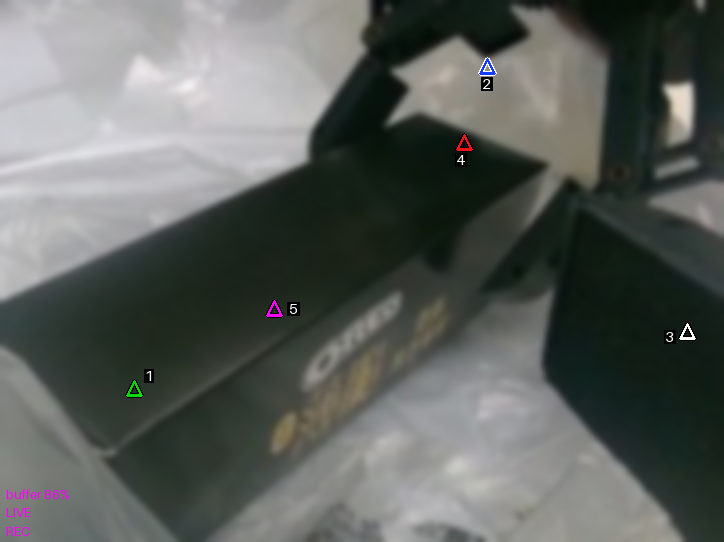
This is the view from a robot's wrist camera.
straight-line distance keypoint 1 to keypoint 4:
0.162 m
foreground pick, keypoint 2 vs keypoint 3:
Keypoint 3
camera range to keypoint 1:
0.151 m
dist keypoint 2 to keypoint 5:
0.170 m
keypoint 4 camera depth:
0.280 m
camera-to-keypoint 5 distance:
0.182 m
